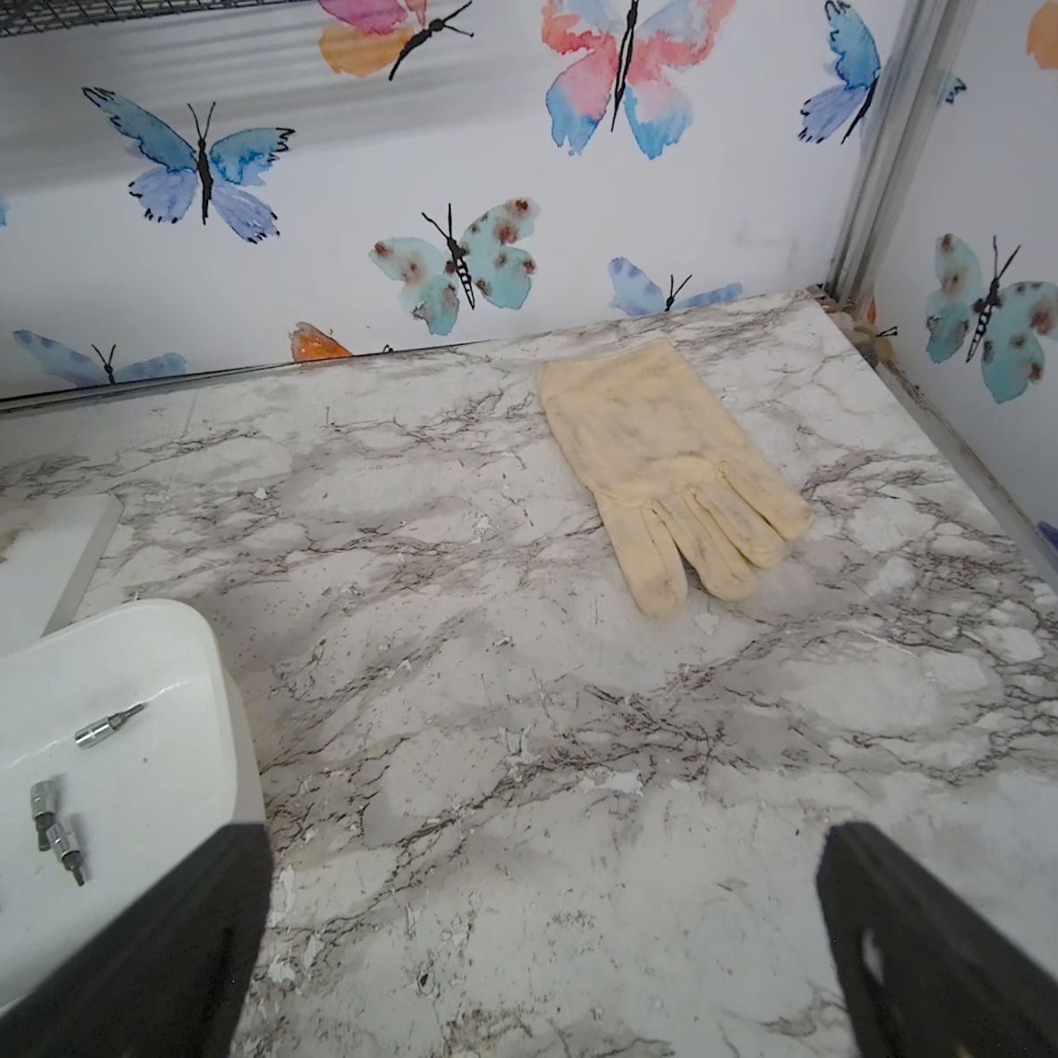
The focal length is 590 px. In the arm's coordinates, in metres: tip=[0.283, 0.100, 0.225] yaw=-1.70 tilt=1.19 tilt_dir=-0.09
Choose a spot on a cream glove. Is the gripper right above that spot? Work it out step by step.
Cream glove: pixel (687, 490)
Spot straight below the gripper: (572, 1005)
Error right in the picture ~ 0.090 m
Error up in the picture ~ 0.269 m
Picture right, in the arm's axes = (cos(yaw), sin(yaw)) = (cos(-1.70), sin(-1.70)) = (-0.129, -0.992)
Picture up, in the arm's axes = (-sin(yaw), cos(yaw)) = (0.992, -0.129)
Move = error right * picture right + error up * picture up = 0.090 * (-0.129, -0.992) + 0.269 * (0.992, -0.129) = (0.255, -0.124) m
Goal = tip + move = (0.283, 0.100) + (0.255, -0.124) = (0.538, -0.024) m
Distance to move = sqrt(0.255**2 + (-0.124)**2) = 0.284 m
Lined up (within 0.02 m)? 0.284 >= 0.02, so no
